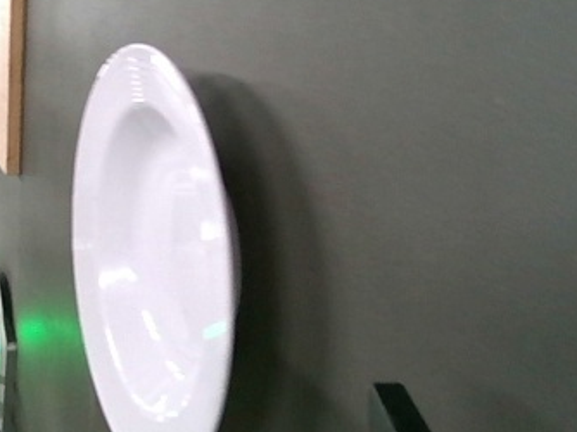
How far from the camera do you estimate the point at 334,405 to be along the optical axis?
258mm

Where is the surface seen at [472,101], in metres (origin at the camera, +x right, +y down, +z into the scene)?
(0.052, -0.033, 0.196)

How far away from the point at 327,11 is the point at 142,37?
0.629 feet

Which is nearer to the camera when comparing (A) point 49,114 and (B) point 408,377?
(B) point 408,377

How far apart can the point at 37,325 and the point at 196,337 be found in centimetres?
44.2

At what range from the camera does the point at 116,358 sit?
1.269 feet

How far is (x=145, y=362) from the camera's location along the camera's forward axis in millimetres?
367

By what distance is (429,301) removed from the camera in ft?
0.707

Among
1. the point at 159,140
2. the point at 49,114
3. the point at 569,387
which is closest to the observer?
the point at 569,387

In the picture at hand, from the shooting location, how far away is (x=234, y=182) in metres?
0.316

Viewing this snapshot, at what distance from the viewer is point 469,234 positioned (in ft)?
0.659

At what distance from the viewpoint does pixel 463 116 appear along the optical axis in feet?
0.655

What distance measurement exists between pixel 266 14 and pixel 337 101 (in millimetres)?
63

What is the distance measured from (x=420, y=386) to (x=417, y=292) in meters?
0.029

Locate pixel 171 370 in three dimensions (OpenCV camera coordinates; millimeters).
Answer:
(-61, 79, 345)

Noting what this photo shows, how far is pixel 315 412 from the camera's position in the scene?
269 millimetres

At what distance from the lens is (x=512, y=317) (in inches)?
7.50

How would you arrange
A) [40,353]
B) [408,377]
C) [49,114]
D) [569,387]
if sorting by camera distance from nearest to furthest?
[569,387] → [408,377] → [49,114] → [40,353]

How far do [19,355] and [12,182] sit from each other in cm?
21.1

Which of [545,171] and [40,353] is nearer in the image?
[545,171]

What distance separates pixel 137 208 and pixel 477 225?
237 millimetres

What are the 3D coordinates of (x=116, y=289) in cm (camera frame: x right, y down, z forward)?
(-10.5, 4.5, 40.1)

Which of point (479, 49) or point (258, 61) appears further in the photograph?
point (258, 61)
